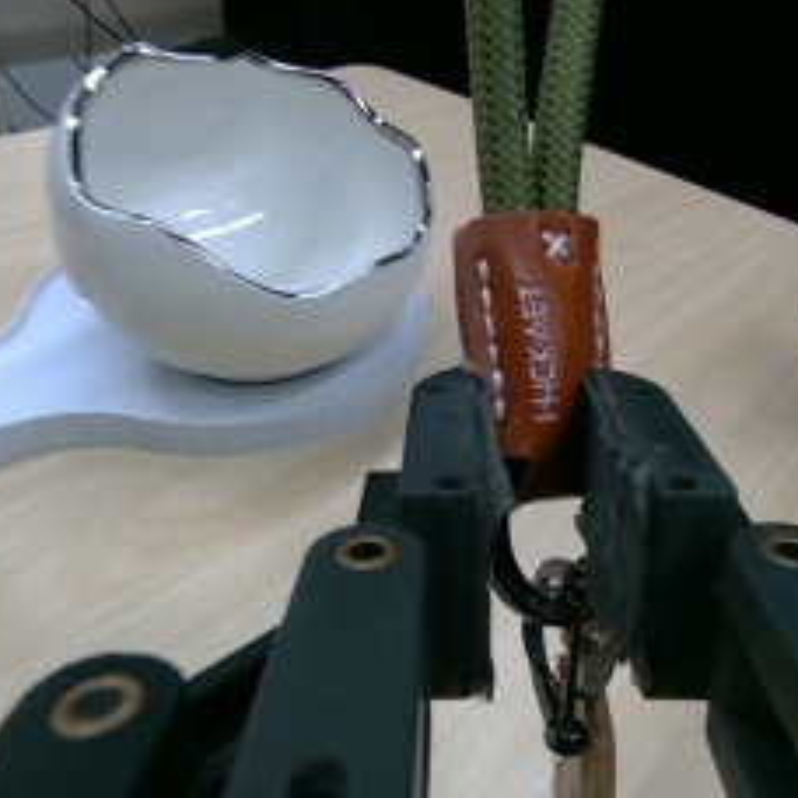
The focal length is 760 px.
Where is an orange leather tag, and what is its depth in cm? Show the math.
Position in the image: (526, 264)
Endpoints: (521, 211), (549, 496)
Apparent span = sqrt((549 - 521)**2 + (496 - 211)**2) = 286 px
True span ~ 3.7 cm
Depth = focal length * true span / apparent span = 760 * 3.7 / 286 = 9.8 cm
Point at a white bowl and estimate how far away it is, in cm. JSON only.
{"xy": [239, 190], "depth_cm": 32.4}
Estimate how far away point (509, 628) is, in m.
0.23
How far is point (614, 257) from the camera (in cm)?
43.6
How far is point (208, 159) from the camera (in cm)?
31.6
